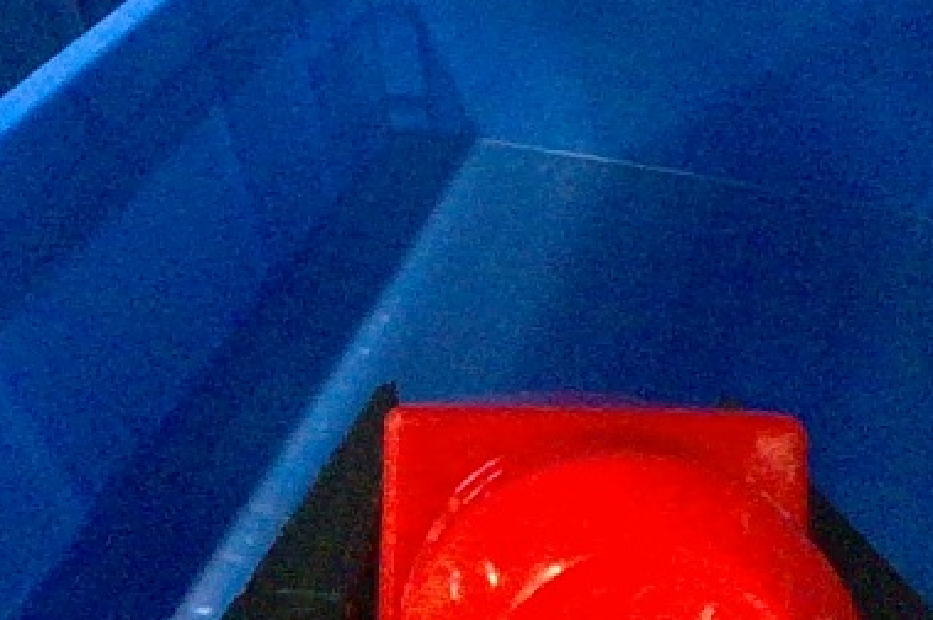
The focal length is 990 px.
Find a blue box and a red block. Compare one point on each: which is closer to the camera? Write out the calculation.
Blue box: at (471, 124), depth ≈ 54.4 cm
Red block: at (611, 596), depth ≈ 6.2 cm
Comparison: 6.2 < 54.4
Closer: red block
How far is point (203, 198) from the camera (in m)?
0.41
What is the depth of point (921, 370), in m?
0.40
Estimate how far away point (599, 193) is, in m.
0.51
